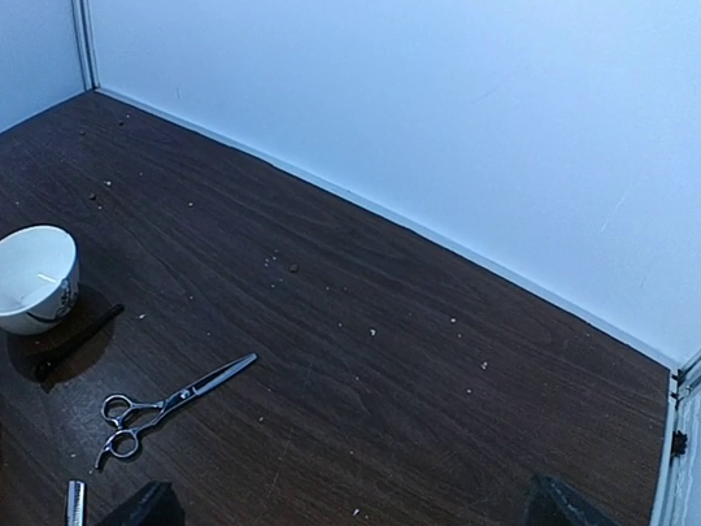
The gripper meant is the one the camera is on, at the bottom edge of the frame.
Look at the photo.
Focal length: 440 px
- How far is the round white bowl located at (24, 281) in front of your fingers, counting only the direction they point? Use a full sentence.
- Depth-wise, along the approach, the round white bowl located at (24, 281) lies in front of the fingers by 28.0 cm.
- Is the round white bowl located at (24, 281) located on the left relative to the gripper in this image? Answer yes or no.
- yes
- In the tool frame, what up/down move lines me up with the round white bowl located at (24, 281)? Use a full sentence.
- The up/down offset of the round white bowl located at (24, 281) from the tool axis, in gripper coordinates, is 7.0 cm down.
